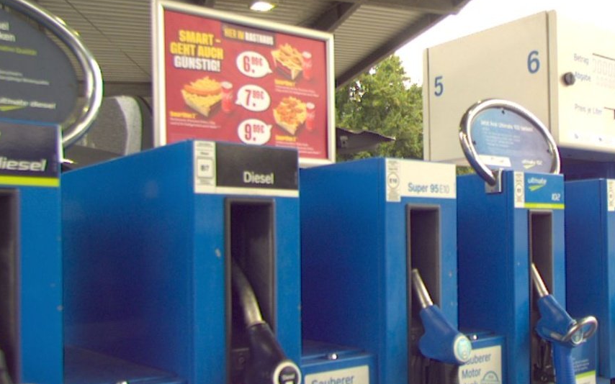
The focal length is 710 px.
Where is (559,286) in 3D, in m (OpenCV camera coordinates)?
(9.19, 3.28, 24.97)

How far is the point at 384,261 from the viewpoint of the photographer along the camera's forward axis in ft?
6.91

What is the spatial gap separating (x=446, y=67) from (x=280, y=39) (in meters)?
0.74

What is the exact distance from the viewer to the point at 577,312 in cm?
1488

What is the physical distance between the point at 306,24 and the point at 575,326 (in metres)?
12.0

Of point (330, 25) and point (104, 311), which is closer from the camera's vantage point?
point (330, 25)

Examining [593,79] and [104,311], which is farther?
[104,311]

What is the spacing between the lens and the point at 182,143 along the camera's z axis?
4.76ft

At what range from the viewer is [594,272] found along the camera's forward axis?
29559 mm

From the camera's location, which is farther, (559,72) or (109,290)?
(109,290)

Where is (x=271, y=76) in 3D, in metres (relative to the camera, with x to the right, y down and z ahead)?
(-0.07, -0.23, 1.52)

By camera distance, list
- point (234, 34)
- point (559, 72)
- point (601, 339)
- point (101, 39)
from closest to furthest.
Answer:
point (101, 39)
point (234, 34)
point (559, 72)
point (601, 339)

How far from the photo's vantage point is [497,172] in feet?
5.56

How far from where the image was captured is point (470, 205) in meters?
1.70

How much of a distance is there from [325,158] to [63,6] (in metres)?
0.73

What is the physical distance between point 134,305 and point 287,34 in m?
1.29

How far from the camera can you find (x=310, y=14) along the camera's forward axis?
1.62 meters

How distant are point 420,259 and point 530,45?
631 millimetres

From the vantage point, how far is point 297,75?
1.52 m

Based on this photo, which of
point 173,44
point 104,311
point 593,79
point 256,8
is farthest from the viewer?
point 104,311

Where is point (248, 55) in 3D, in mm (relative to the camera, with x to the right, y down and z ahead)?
(-113, -263, 1476)

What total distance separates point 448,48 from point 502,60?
29cm

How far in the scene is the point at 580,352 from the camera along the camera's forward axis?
9546mm
